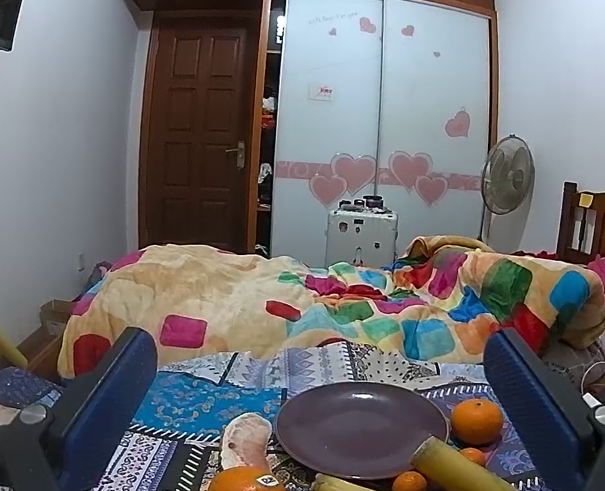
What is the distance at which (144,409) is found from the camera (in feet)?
1.459

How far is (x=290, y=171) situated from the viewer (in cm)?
232.0

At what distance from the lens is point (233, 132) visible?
2804 millimetres

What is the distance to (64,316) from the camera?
64.69 inches

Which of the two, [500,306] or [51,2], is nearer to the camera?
[500,306]

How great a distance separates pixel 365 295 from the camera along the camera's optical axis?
116.1cm

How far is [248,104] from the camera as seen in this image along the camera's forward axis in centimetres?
276.9

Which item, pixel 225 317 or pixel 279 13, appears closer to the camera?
pixel 225 317

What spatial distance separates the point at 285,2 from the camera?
2.115 meters

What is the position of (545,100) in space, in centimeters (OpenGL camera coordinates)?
(134.2, 78.4, -176.4)

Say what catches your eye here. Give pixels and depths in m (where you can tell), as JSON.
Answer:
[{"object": "plate", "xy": [360, 429], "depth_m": 0.425}, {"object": "bunched blanket", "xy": [331, 311]}]

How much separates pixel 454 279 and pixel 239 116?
2205 mm

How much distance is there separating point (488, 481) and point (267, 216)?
2.185 m

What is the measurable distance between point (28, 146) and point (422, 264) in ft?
5.682

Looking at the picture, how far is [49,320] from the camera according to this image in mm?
1596

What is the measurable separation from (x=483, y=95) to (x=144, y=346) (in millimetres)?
2698

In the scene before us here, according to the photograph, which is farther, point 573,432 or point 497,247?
point 497,247

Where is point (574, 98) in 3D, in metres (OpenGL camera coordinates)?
(1.356, 0.714, -1.517)
